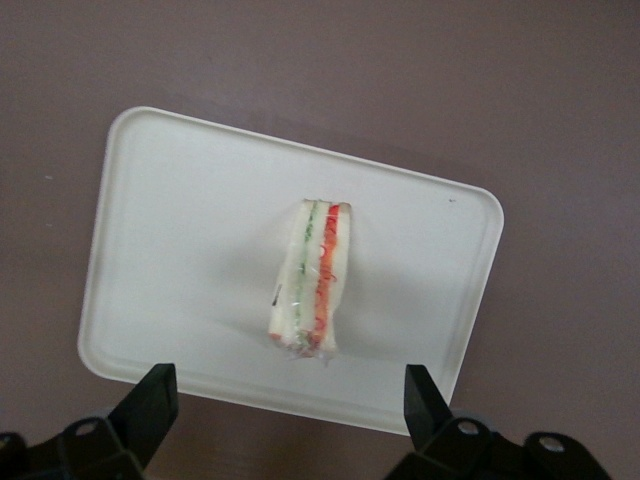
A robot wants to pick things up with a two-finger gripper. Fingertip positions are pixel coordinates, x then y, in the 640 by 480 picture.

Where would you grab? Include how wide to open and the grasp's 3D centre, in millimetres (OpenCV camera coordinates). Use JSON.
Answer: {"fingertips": [[267, 276], [353, 287]], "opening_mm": 80, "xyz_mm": [-11, 34, 359]}

